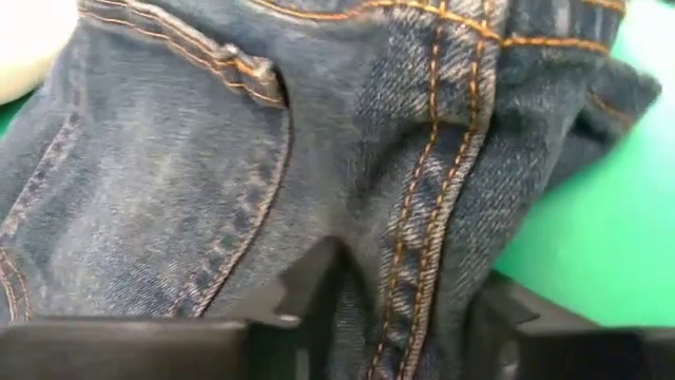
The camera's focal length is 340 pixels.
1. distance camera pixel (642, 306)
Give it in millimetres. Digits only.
80
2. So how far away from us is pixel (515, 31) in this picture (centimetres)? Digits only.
7.6
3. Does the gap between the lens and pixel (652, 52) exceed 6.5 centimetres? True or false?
true
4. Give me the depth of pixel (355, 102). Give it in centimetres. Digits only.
9.3
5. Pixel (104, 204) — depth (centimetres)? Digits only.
15.3
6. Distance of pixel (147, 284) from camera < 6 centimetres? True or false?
false
